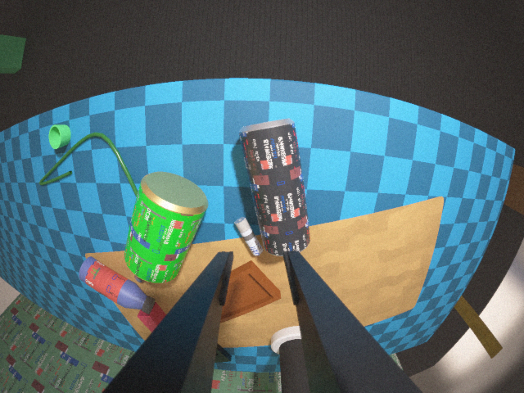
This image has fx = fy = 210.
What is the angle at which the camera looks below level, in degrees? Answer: 70
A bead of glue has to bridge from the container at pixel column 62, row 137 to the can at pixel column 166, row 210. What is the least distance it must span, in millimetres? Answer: 163
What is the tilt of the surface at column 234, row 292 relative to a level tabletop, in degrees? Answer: 0
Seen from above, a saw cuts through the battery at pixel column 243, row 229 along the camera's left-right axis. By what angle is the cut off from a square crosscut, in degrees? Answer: 25
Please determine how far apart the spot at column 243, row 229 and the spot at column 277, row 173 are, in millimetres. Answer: 92
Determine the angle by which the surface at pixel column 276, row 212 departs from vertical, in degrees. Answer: 78
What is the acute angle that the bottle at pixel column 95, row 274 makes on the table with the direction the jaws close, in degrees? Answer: 27
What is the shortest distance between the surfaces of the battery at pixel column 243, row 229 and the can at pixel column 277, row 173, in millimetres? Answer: 13
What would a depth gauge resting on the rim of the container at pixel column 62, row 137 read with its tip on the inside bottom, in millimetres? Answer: 20
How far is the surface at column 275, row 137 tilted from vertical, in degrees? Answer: 78
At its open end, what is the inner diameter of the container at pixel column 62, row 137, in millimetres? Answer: 30
